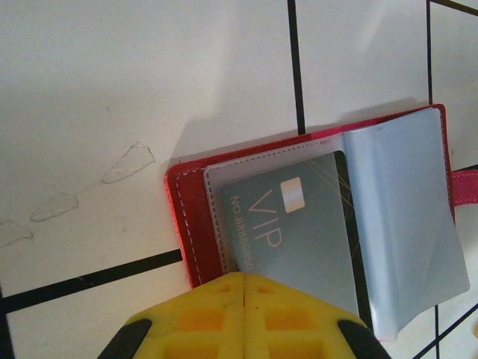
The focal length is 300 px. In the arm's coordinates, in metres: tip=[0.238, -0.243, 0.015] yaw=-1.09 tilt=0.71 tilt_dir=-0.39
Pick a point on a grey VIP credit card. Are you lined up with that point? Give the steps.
Grey VIP credit card: at (289, 217)
Where the gripper would land if lowered straight down: (229, 281)
Offset right in the image: about 0.018 m
Offset up in the image: about 0.022 m
Image right, in the arm's axes = (cos(yaw), sin(yaw)) = (cos(-1.09), sin(-1.09)) = (0.462, -0.887)
Image up, in the arm's axes = (-sin(yaw), cos(yaw)) = (0.887, 0.462)
Move = offset right * image right + offset up * image up = 0.018 * (0.462, -0.887) + 0.022 * (0.887, 0.462) = (0.028, -0.006) m
Target = tip + move = (0.238, -0.243) + (0.028, -0.006) = (0.266, -0.249) m
Length of the move = sqrt(0.028^2 + (-0.006)^2) = 0.029 m
Lined up (within 0.02 m)? 0.029 >= 0.02, so no
